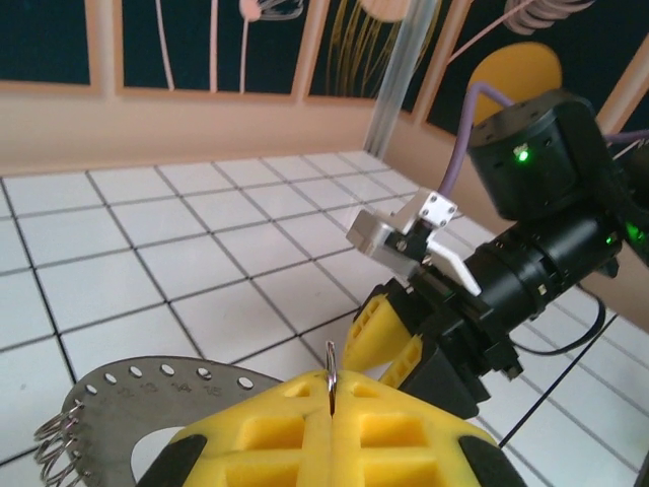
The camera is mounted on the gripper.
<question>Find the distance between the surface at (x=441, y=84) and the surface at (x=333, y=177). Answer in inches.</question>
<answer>Around 12.6 in, point to point.</answer>
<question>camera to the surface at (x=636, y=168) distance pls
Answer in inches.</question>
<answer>About 10.2 in from the camera.</answer>
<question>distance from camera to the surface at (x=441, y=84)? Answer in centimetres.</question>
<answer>Maybe 85.1 cm.</answer>
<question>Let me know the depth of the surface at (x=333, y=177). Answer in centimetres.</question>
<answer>Roughly 78.7 cm.</answer>
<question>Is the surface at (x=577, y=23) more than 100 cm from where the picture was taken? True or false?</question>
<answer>false</answer>
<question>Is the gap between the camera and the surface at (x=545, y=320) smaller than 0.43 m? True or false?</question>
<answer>false</answer>
